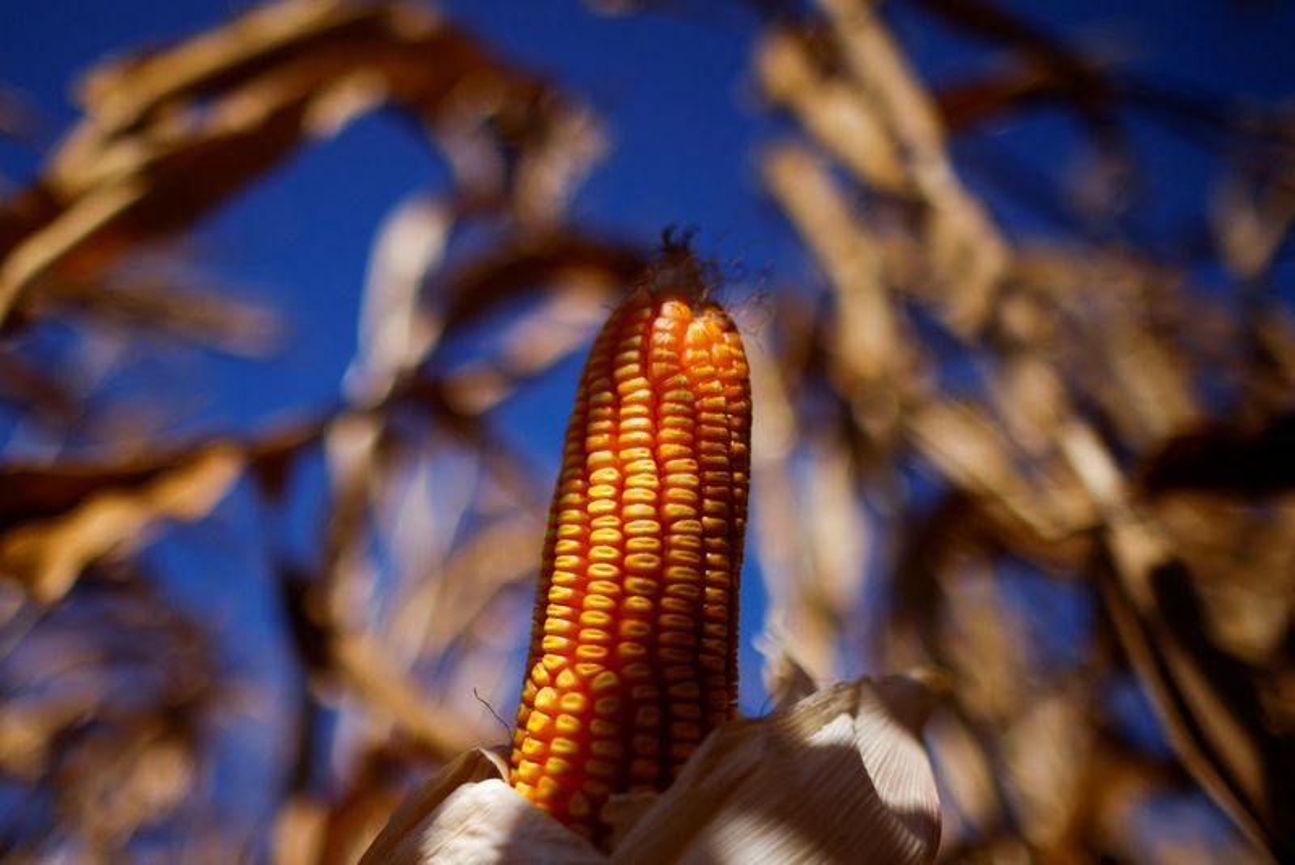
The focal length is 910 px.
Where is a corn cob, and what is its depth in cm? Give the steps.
Position in the image: (638, 562)
Endpoints: (590, 835), (692, 261)
Size in pixels = sqrt((692 - 590)^2 + (835 - 261)^2) = 583 px
Actual size ≈ 14.5 cm
Distance from the camera = focal length * actual size / size in pixels = 910 * 14.5 / 583 = 22.6 cm
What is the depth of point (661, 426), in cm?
23.0
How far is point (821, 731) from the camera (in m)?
0.217
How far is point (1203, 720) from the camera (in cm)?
29.7
